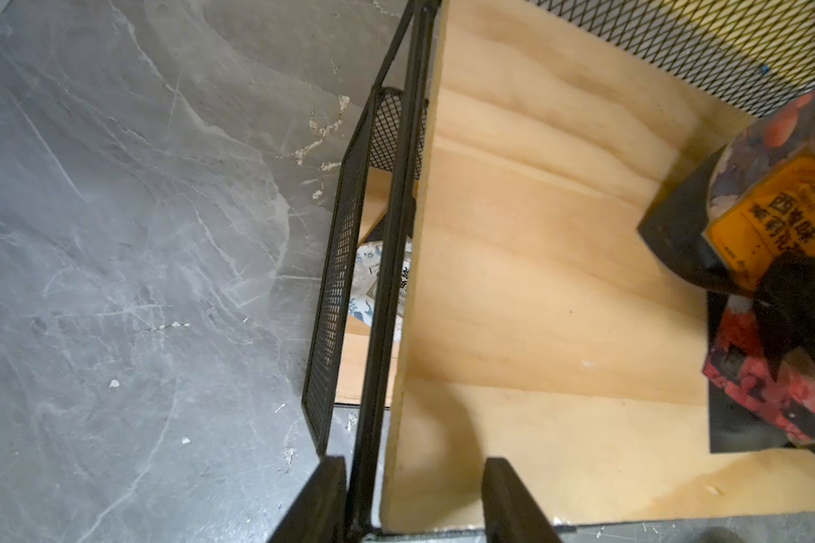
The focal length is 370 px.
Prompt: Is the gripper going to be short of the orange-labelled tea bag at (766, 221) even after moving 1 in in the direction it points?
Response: yes

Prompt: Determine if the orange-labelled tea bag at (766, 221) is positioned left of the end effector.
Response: no

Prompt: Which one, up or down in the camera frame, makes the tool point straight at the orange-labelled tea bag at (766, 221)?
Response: up

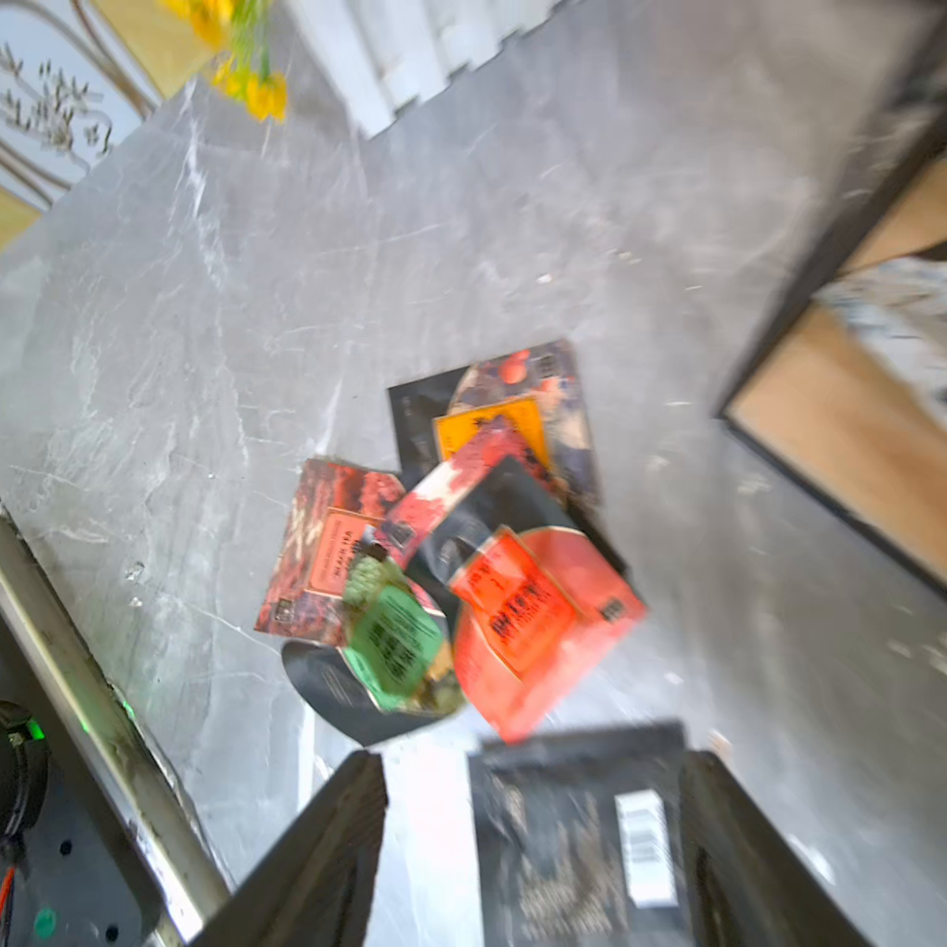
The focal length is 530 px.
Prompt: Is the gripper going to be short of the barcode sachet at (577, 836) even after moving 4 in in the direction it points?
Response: no

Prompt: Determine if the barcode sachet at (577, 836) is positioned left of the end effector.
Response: no

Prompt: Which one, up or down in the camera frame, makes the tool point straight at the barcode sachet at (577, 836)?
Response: down

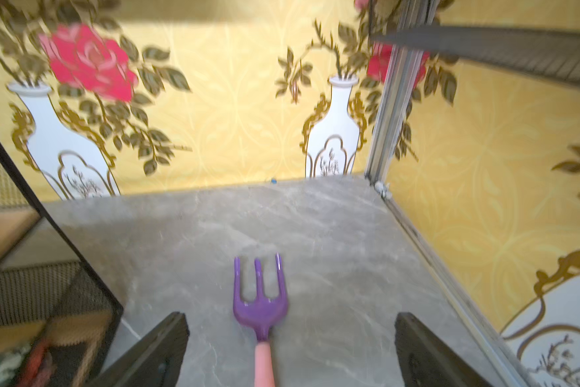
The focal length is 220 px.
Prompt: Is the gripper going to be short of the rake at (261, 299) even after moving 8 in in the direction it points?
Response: no

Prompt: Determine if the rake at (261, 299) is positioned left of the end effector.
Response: yes

